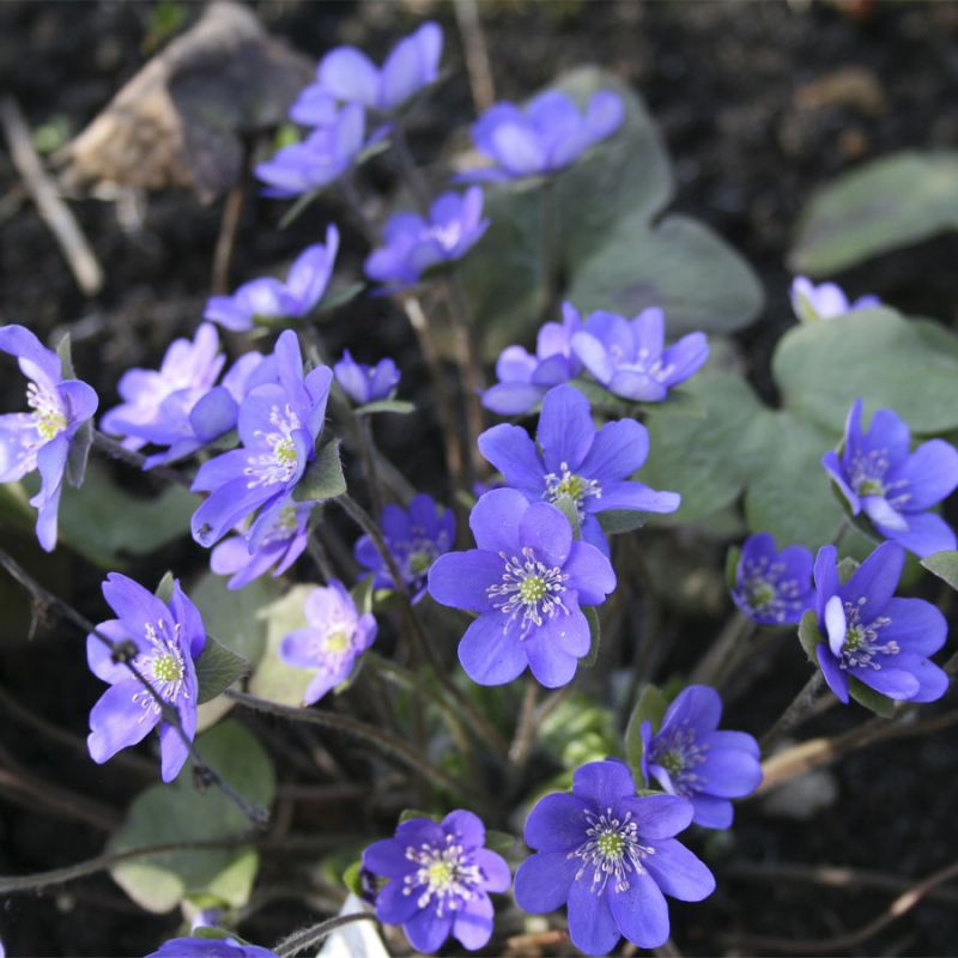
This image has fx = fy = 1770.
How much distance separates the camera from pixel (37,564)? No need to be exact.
Maybe 30 centimeters.
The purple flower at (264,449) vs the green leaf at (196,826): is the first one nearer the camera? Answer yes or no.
Yes
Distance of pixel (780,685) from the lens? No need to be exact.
About 32 centimeters from the camera.
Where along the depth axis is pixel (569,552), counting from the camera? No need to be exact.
Roughly 21 centimeters.
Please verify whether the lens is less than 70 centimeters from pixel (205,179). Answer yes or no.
Yes
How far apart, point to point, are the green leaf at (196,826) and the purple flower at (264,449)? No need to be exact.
About 7 centimeters, straight-line.
